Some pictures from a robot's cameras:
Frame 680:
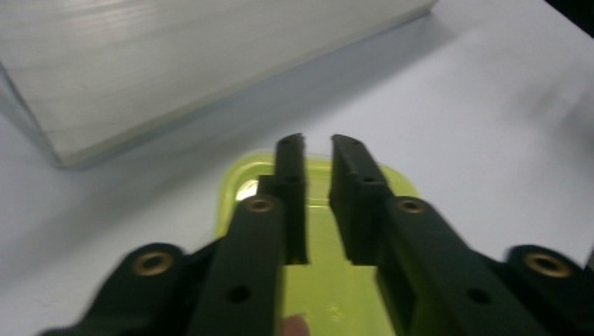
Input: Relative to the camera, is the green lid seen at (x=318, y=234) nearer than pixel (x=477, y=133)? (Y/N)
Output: Y
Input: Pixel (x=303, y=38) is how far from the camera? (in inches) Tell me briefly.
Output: 10.2 inches or so.
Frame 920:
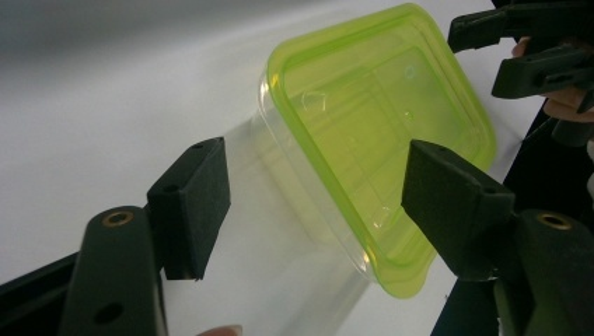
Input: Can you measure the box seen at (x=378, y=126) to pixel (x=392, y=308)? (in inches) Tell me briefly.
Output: They're about 4.5 inches apart.
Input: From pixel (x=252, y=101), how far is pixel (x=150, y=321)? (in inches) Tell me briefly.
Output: About 5.2 inches, straight-line.
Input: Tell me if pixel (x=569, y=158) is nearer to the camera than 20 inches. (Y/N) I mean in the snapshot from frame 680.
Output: Y
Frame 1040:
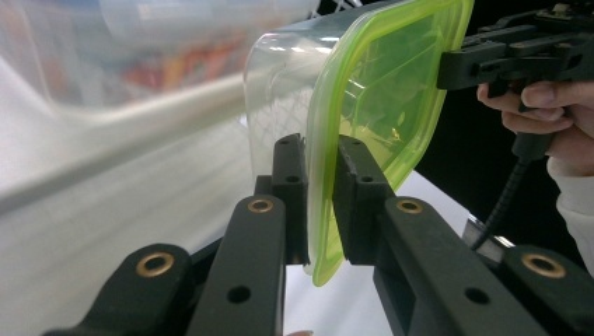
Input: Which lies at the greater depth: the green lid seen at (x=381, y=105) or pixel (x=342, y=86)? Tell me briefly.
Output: My answer is the green lid seen at (x=381, y=105).
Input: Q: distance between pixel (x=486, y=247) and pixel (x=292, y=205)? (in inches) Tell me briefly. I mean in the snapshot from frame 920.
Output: Roughly 3.9 inches.
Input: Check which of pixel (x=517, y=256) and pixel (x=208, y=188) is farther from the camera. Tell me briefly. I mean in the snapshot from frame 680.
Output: Pixel (x=208, y=188) is more distant.
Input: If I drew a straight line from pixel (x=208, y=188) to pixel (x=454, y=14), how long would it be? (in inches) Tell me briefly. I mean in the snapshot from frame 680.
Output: Looks like 14.6 inches.
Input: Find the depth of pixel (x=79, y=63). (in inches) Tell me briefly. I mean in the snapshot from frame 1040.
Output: Roughly 16.8 inches.
